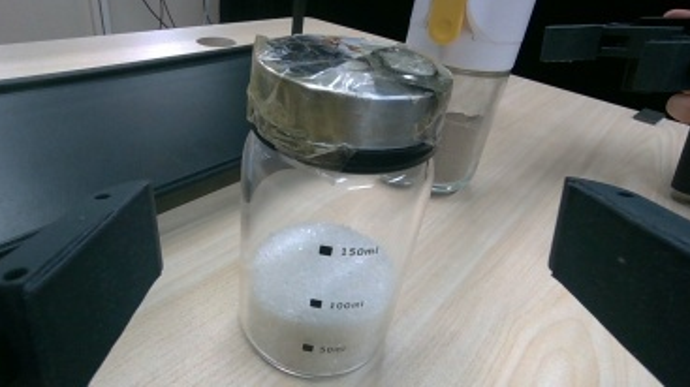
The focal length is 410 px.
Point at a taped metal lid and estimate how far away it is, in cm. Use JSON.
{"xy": [346, 94], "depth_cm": 10.0}
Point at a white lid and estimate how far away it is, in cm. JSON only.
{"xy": [491, 10], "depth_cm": 22.2}
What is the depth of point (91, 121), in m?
0.292
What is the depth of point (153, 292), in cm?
17.4
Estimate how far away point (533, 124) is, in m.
0.403
